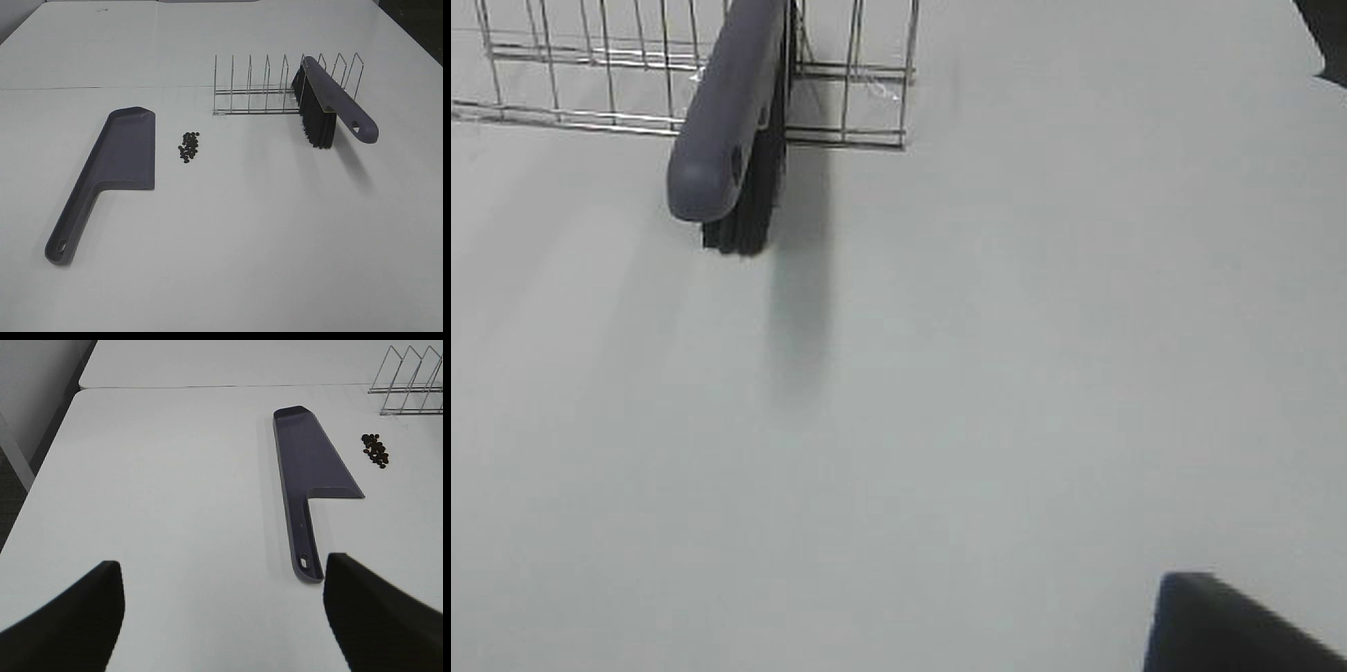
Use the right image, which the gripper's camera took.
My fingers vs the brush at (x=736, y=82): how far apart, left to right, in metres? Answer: Maybe 0.015 m to the left.
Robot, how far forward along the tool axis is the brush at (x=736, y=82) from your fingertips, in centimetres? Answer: The brush at (x=736, y=82): 38.4 cm.
